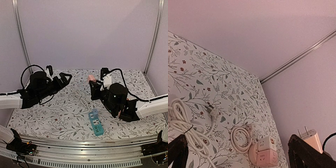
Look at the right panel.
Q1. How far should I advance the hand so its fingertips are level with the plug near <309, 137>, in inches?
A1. 1.4 in

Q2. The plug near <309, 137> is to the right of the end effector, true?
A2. Yes

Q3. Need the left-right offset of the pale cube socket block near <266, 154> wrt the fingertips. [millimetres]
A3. Right: 106 mm

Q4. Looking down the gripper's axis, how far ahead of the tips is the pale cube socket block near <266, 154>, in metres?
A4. 0.168 m

